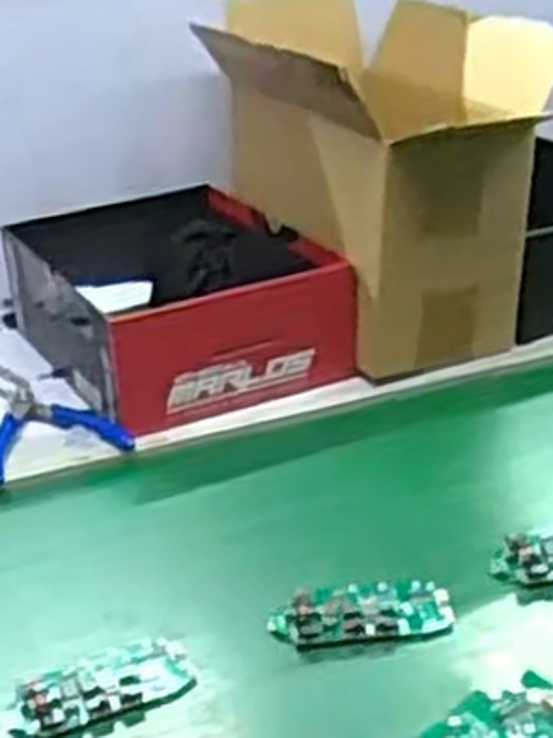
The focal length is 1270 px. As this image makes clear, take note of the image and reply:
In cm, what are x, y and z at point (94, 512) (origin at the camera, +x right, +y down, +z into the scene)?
(-11.9, 9.4, 82.0)

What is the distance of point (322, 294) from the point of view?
2.956 feet

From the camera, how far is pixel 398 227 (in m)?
0.86

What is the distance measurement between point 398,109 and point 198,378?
0.890 feet

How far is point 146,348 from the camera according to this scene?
85.3cm

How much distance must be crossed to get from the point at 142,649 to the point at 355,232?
356 millimetres

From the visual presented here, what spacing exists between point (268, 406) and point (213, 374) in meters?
0.05

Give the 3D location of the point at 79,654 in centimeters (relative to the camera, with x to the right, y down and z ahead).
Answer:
(-10.5, 15.1, 65.9)

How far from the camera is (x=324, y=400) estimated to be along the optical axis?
35.80 inches

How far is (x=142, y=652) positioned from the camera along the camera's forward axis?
65.6 centimetres

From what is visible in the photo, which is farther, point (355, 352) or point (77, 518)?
point (355, 352)

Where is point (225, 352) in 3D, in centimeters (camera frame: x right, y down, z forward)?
(-3.5, -1.1, 87.8)

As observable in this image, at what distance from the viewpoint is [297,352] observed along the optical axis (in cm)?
90.0

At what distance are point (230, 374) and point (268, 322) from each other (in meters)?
0.04

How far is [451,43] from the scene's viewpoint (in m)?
0.97

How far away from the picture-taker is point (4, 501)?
2.691 ft

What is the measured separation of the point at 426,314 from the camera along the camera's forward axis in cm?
90.2

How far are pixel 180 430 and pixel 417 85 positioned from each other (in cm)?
32.2

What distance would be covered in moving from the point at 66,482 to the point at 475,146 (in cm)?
35.0
